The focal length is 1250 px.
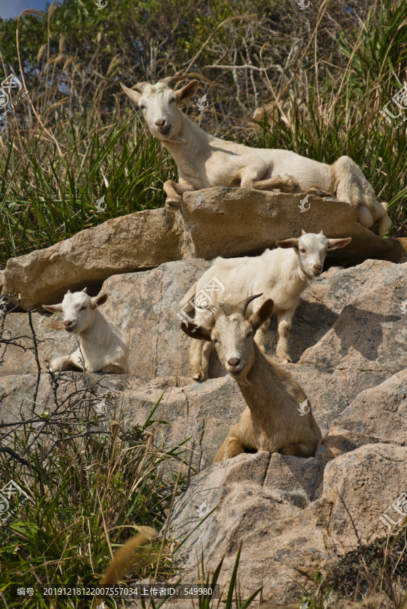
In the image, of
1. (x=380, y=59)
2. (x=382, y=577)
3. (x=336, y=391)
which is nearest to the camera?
(x=382, y=577)

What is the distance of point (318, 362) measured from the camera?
12.8m

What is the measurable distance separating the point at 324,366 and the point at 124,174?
6.08 m

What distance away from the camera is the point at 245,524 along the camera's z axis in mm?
8172

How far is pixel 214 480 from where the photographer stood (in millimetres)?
9258

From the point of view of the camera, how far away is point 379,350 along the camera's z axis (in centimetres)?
1271

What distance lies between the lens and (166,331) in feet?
48.1

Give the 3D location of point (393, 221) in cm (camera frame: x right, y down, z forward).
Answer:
(265, -115, 1745)

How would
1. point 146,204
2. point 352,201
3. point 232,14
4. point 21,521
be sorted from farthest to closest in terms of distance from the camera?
point 232,14, point 146,204, point 352,201, point 21,521

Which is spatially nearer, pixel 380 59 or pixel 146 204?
pixel 146 204

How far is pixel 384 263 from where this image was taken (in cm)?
1441

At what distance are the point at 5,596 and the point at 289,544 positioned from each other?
1.79 m

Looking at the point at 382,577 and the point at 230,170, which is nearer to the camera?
the point at 382,577

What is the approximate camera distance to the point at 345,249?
15539 millimetres

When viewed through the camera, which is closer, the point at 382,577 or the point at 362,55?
the point at 382,577

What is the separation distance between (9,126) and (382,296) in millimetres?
10236

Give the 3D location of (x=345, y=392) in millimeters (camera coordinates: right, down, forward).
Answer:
(1376, 857, 12164)

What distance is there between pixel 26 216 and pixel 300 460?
30.8 ft

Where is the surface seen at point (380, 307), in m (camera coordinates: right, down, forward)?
(1.87, 0.03, 13.28)

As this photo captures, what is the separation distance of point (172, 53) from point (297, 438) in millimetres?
20002

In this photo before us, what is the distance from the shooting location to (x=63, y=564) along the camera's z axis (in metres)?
8.21

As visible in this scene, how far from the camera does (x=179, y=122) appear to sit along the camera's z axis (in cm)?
1485

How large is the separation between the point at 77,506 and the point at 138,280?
22.0 ft
